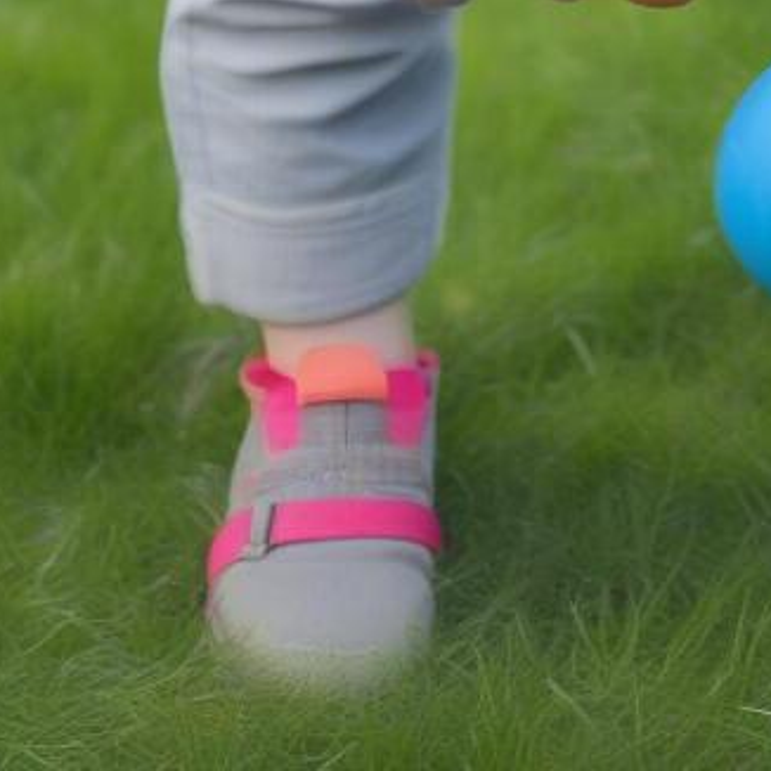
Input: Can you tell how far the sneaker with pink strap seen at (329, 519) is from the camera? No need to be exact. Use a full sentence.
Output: The sneaker with pink strap seen at (329, 519) lies at roughly 166 centimetres from the camera.
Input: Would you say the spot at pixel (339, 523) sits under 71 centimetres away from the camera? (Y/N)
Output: N
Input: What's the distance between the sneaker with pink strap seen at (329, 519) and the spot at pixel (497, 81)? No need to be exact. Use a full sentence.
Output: The distance of the sneaker with pink strap seen at (329, 519) from the spot at pixel (497, 81) is about 58 centimetres.
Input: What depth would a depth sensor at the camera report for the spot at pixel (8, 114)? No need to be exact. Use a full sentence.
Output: The distance between the lens and the spot at pixel (8, 114) is 214 centimetres.
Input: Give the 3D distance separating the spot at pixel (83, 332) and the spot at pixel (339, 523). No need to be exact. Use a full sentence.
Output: The straight-line distance between the spot at pixel (83, 332) and the spot at pixel (339, 523) is 25 centimetres.
